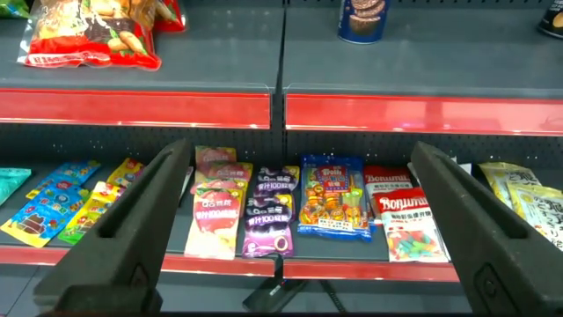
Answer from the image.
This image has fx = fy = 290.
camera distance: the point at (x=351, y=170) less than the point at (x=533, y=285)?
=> No.
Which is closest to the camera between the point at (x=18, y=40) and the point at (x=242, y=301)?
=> The point at (x=18, y=40).
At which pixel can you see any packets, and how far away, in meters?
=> (x=264, y=211), 0.659 metres
